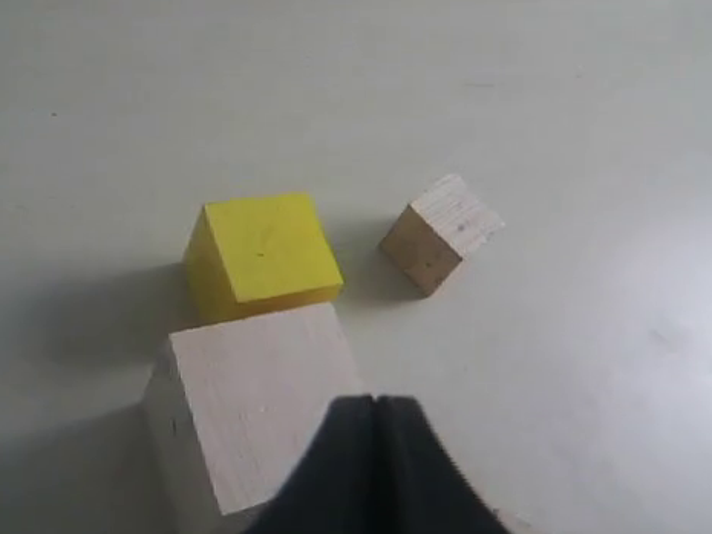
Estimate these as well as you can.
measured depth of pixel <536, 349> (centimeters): 50
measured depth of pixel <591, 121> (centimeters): 66
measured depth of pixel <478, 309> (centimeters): 50
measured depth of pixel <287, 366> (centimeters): 34
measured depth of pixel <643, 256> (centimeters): 59
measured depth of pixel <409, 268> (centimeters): 48
